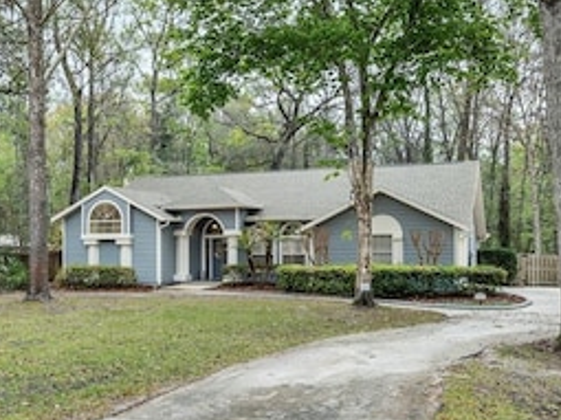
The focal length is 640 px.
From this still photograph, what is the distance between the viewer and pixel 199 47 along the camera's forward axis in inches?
537

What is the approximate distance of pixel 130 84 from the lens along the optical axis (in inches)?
1201

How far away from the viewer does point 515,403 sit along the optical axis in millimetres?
5809

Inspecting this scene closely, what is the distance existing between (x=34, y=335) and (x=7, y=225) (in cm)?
2499

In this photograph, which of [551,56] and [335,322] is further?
[335,322]

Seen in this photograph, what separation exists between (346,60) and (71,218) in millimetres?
13453

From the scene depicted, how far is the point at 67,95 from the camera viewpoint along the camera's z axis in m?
29.4

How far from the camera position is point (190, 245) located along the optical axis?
946 inches

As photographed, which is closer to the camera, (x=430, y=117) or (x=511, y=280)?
(x=511, y=280)

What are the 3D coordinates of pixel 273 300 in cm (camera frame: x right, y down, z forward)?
(-25, 227, 1596)

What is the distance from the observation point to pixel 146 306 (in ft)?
45.2

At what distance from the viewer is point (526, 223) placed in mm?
37354

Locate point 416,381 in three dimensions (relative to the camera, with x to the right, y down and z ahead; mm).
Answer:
(1330, 1744, 6606)

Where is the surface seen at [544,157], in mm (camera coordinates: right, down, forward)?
(11709, -2286, 31202)

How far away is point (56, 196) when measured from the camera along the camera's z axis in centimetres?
3439

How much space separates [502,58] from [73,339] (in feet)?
34.6

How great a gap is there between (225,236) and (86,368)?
16364mm

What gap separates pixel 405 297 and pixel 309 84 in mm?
6660

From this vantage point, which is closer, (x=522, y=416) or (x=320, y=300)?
(x=522, y=416)

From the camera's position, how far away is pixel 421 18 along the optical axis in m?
13.1

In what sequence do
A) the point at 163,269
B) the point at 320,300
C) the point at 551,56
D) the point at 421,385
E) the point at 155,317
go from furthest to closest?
the point at 163,269 > the point at 320,300 > the point at 155,317 > the point at 551,56 > the point at 421,385

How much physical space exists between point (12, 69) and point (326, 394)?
64.5ft

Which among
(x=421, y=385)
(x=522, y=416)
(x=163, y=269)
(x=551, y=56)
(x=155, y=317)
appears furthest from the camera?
(x=163, y=269)
